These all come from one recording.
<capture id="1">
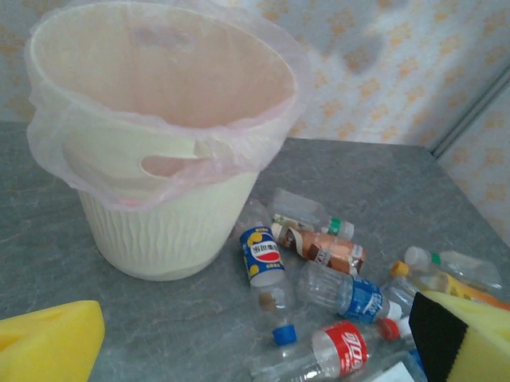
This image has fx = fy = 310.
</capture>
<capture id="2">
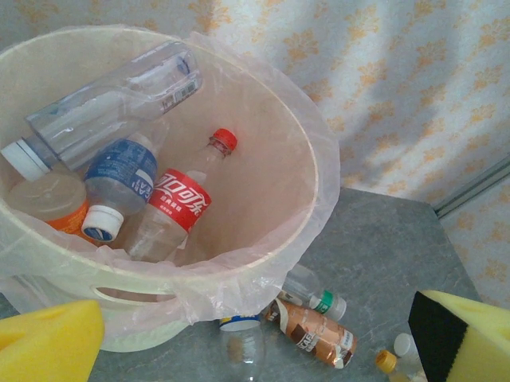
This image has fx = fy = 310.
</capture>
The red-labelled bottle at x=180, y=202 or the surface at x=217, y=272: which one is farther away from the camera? The red-labelled bottle at x=180, y=202.
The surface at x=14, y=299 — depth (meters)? 0.204 m.
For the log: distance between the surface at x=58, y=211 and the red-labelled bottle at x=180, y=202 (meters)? 0.108 m.
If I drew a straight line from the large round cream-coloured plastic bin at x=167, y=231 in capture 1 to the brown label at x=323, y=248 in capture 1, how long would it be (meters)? 0.277 m.
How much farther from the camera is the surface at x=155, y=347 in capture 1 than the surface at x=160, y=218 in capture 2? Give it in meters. 0.093 m.
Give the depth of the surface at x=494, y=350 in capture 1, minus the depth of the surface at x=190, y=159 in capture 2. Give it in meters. -0.301 m.
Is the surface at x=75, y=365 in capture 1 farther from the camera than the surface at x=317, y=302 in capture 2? No.
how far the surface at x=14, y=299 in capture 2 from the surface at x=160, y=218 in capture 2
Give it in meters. 0.134 m.
